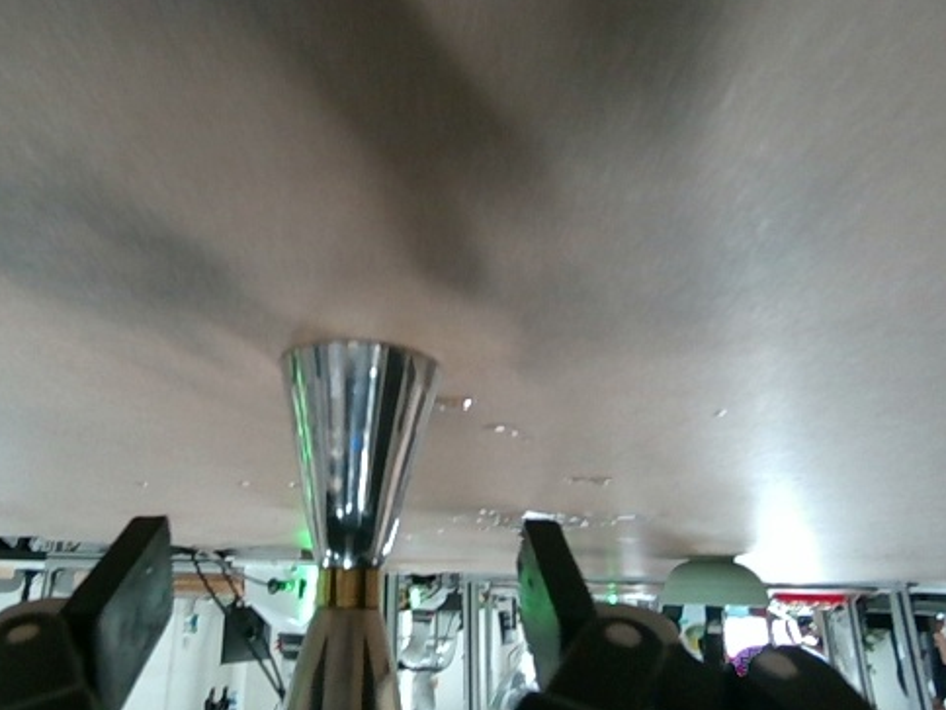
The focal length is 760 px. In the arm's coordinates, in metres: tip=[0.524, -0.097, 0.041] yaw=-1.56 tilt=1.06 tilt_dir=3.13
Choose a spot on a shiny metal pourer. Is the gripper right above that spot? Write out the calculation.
Shiny metal pourer: pixel (360, 394)
Going straight down, the gripper lands at: (343, 576)
Gap right in the picture ≈ 0.003 m
Gap up in the picture ≈ 0.005 m
Picture right, in the arm's axes = (cos(yaw), sin(yaw)) = (cos(-1.56), sin(-1.56)) = (0.011, -1.000)
Picture up, in the arm's axes = (-sin(yaw), cos(yaw)) = (1.000, 0.011)
Move = gap right × picture right + gap up × picture up = 0.003 × (0.011, -1.000) + 0.005 × (1.000, 0.011) = (0.005, -0.003) m
Goal = tip + move = (0.524, -0.097) + (0.005, -0.003) = (0.529, -0.100) m
Length of the move = √(0.005² + (-0.003)²) = 0.006 m
Lined up (within 0.02 m)? 0.006 < 0.02, so yes
